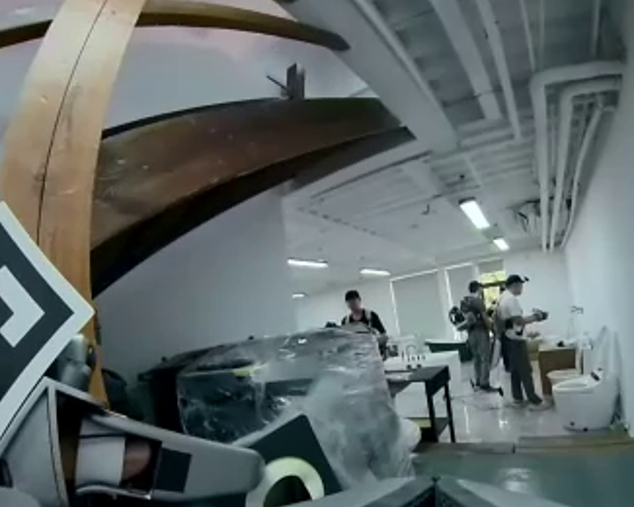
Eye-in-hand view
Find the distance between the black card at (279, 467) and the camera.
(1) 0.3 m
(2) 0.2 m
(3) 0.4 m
(2)
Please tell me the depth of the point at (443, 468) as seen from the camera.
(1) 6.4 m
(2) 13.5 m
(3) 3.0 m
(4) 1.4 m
(4)
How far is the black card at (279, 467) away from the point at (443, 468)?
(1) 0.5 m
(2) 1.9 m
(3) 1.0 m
(2)
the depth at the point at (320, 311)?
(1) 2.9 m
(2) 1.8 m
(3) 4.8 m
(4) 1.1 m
(3)
